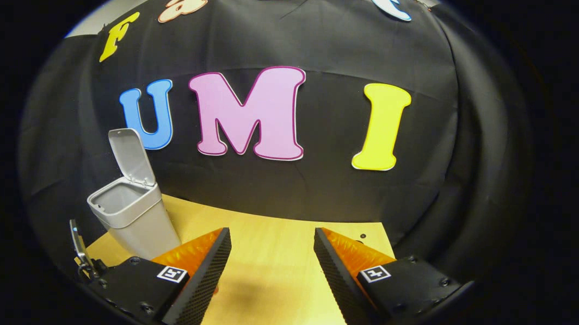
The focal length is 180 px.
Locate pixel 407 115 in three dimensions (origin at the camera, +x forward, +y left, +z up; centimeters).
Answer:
(49.1, -41.6, 18.0)

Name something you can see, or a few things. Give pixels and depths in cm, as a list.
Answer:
- bin (133, 217): 30.7 cm

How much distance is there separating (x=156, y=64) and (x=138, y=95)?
200mm

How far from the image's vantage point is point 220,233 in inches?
5.09

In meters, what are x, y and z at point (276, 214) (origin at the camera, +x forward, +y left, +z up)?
(0.739, 0.054, -0.259)

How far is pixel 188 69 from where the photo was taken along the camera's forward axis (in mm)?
483

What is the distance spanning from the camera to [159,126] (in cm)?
60.0

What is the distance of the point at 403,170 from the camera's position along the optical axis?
57.5cm

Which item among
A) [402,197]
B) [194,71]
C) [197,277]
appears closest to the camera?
[197,277]

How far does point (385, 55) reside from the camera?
418mm

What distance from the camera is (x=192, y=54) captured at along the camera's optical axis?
45.4 cm

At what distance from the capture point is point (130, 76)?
0.48 meters

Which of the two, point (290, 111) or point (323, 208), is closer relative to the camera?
point (290, 111)

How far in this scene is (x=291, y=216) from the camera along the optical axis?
2.402 feet

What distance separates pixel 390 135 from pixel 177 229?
93.5cm

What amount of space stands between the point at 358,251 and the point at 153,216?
0.55 m

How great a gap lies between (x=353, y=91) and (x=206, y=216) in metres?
0.83

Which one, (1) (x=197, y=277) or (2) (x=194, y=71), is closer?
(1) (x=197, y=277)
